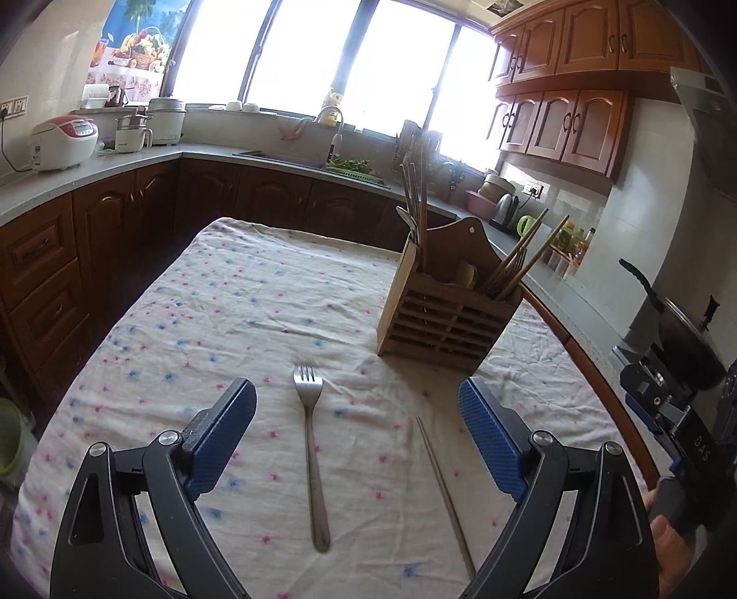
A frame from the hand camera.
Distance of the spot at (x=418, y=78) from the lens in meters?
Answer:
Approx. 1.504 metres.
Estimate depth: the spot at (x=240, y=222). Give it in meters.
Answer:
Approx. 0.551 metres.
Camera-wise, the spot at (x=254, y=311) or the spot at (x=287, y=248), which is closer?
Answer:
The spot at (x=254, y=311).
